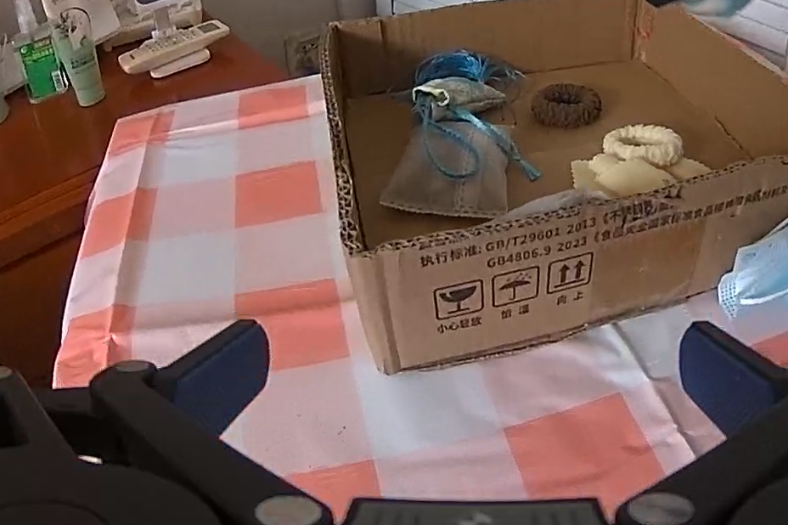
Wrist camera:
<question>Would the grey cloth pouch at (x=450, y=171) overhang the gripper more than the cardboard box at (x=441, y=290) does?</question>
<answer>no</answer>
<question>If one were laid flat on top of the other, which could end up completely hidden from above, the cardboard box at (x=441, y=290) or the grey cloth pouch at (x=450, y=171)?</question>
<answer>the grey cloth pouch</answer>
